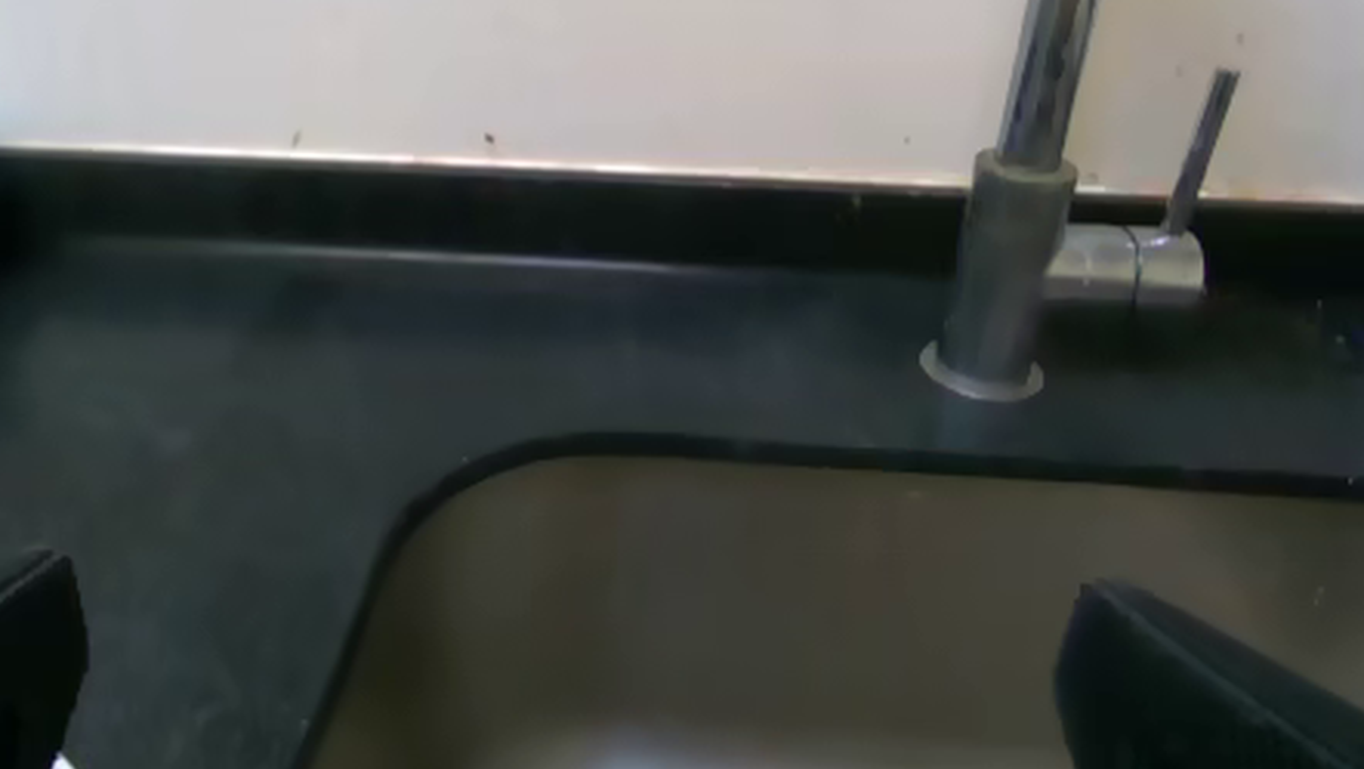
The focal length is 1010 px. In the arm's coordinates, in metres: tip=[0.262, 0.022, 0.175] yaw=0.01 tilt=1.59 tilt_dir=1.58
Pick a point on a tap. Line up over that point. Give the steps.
Tap: at (1081, 16)
Where the gripper would land: below the picture
Error right in the picture ≈ 0.171 m
Error up in the picture ≈ 0.284 m
Picture right, in the arm's axes = (cos(yaw), sin(yaw)) = (cos(0.01), sin(0.01)) = (1.000, 0.010)
Picture up, in the arm's axes = (-sin(yaw), cos(yaw)) = (-0.010, 1.000)
Move = error right * picture right + error up * picture up = 0.171 * (1.000, 0.010) + 0.284 * (-0.010, 1.000) = (0.168, 0.286) m
Goal = tip + move = (0.262, 0.022) + (0.168, 0.286) = (0.430, 0.308) m
Distance to move = sqrt(0.168^2 + 0.286^2) = 0.332 m
Lined up to begin with (within 0.02 m)? 0.332 >= 0.02, so no
